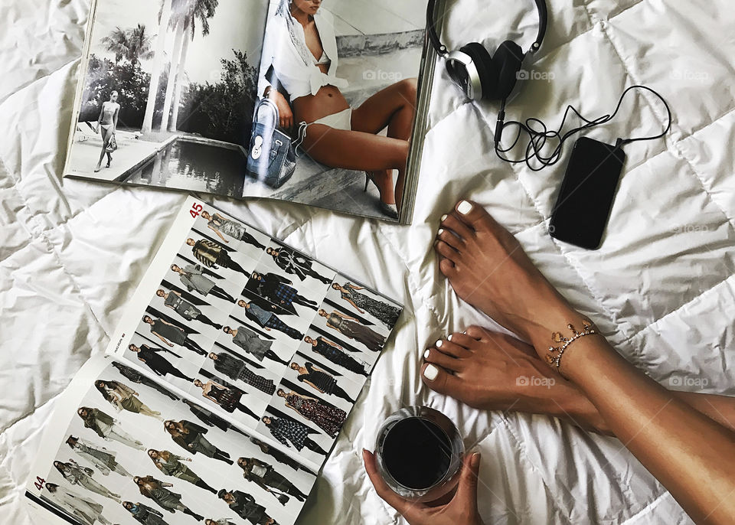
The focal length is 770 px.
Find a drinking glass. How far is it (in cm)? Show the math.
Pixel: (419, 437)
Edges: (403, 408), (436, 500)
Span in pixels = √((436 − 403)² + (500 − 408)²) = 98 px
Actual span ≈ 10.1 cm
Distance from the camera = focal length × actual span ÷ span in pixels = 770 × 10.1 ÷ 98 = 79.4 cm
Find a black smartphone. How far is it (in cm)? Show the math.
Pixel: (586, 193)
Edges: (572, 243), (602, 142)
Span in pixels = √((602 − 572)² + (243 − 142)²) = 105 px
Actual span ≈ 11.9 cm
Distance from the camera = focal length × actual span ÷ span in pixels = 770 × 11.9 ÷ 105 = 87.3 cm
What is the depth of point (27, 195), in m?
0.866
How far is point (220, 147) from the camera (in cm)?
85.4
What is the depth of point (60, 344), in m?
0.857
